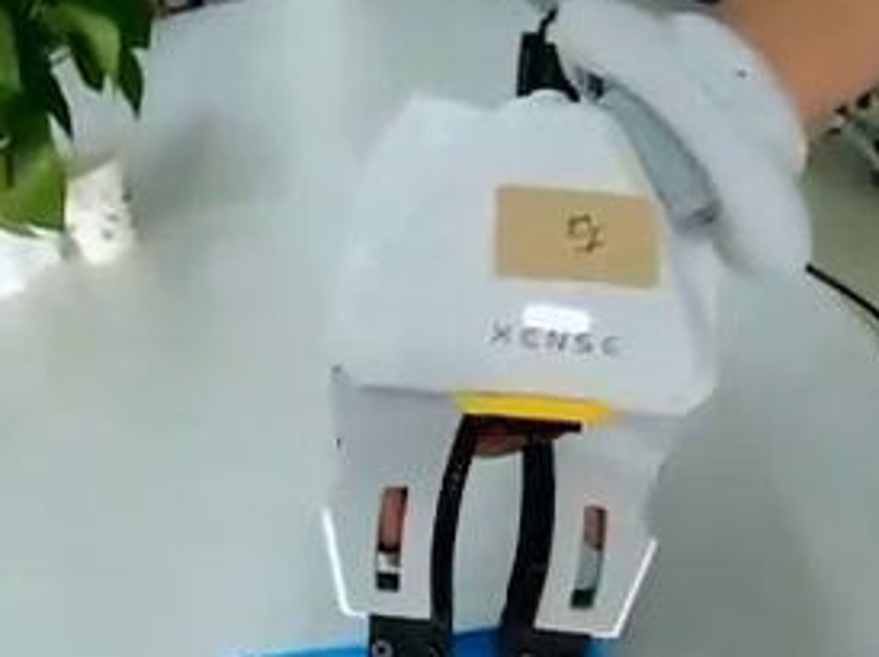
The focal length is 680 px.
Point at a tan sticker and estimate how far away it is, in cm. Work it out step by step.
Position in the image: (559, 235)
Edges: (494, 229), (660, 242)
Apparent size = √((660 - 494)² + (242 - 229)²) = 167 px
True size ≈ 2.6 cm
Depth = focal length · true size / apparent size = 680 · 2.6 / 167 = 10.6 cm
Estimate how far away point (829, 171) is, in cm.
209.3
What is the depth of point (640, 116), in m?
0.108
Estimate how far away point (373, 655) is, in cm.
16.6
